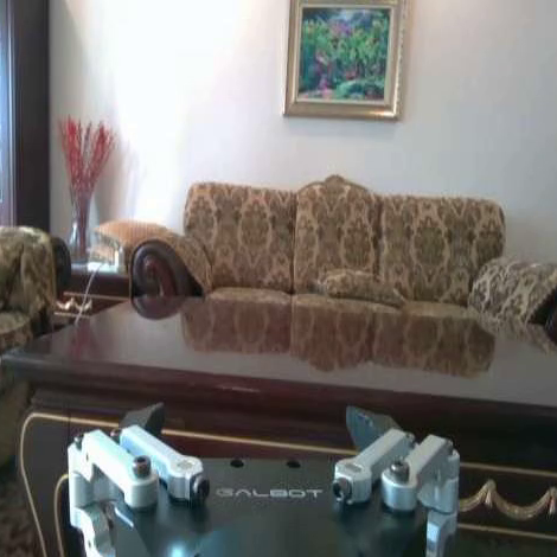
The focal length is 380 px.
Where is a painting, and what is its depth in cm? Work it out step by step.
Position in the image: (346, 44)
Edges: (288, 54), (401, 60)
Size in the image = √((401 - 288)² + (60 - 54)²) = 113 px
True size ≈ 78.6 cm
Depth = focal length × true size / size in the image = 380 × 78.6 / 113 = 264.3 cm
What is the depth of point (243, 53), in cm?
277.2
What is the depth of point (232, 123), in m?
2.81
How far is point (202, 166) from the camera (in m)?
2.86
